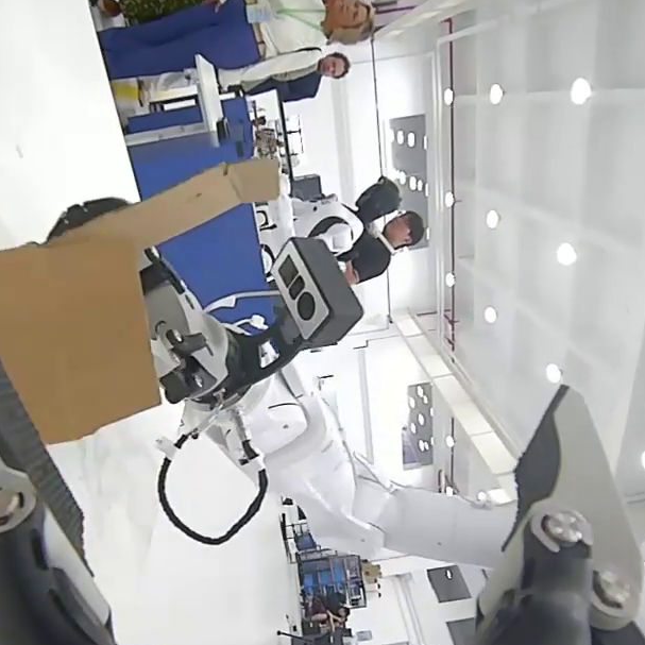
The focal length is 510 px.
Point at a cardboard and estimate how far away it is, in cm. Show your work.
Pixel: (61, 309)
Endpoints: (62, 237), (118, 419)
Size in pixels = √((118 − 62)² + (419 − 237)²) = 190 px
Physical size ≈ 8.7 cm
Depth = focal length × physical size / size in pixels = 510 × 8.7 / 190 = 23.4 cm
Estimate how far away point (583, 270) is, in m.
5.502
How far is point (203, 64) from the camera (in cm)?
216.5
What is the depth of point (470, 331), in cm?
762.7
